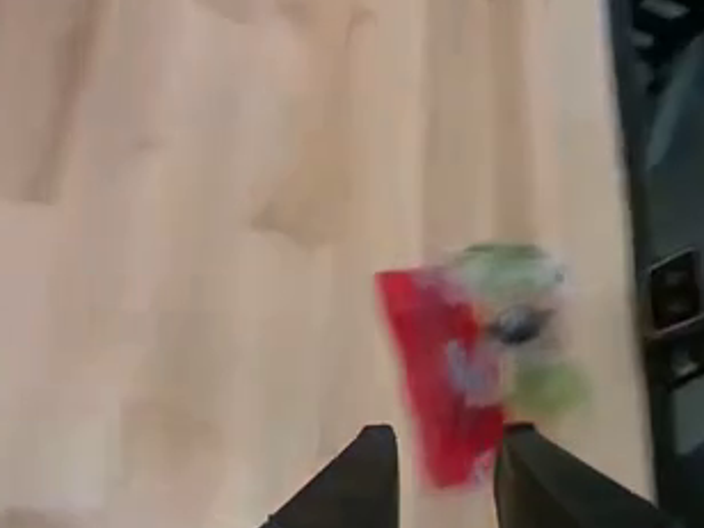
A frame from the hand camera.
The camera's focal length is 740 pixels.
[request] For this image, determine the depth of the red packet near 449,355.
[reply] approx. 37.6 centimeters
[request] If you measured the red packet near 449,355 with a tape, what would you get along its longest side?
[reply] approx. 10.9 centimeters
